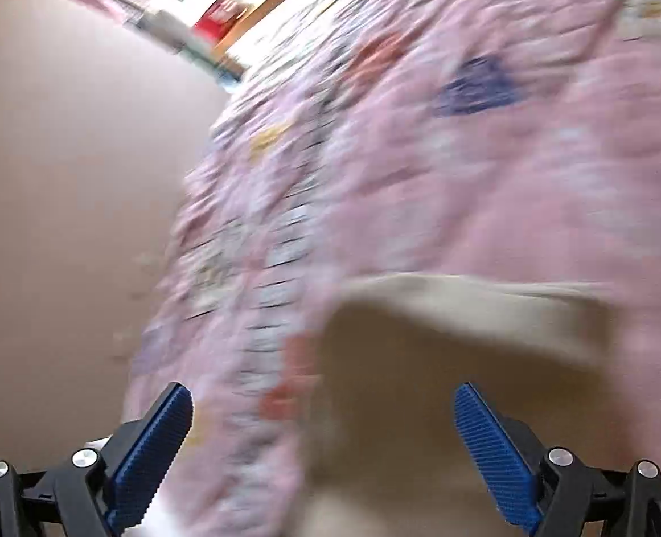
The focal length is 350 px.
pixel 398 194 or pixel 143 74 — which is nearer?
pixel 398 194

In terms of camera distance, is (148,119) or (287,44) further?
(148,119)

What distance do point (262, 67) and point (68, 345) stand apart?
158.1 cm

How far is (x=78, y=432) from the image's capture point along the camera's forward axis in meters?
1.381

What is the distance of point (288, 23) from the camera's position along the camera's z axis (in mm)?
995

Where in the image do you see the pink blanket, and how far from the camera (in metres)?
(521, 164), 0.320 metres

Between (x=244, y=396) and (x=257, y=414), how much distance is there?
4.2 cm

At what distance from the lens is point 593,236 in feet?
0.816

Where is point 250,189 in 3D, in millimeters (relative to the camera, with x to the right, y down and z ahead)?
(-150, -150, 647)

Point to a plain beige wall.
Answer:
(9,193)

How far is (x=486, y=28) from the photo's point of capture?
414 mm

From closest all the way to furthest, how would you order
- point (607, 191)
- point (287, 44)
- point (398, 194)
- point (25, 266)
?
point (607, 191) → point (398, 194) → point (287, 44) → point (25, 266)

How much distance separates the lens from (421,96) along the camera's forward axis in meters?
0.447

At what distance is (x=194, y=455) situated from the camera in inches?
18.55

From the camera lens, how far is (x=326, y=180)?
50.8 cm

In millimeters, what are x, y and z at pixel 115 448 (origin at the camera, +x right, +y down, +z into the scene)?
(-61, 50, 77)

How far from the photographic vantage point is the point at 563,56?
316mm

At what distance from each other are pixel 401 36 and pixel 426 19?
6.0 centimetres

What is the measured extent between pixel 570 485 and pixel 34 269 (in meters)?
1.943
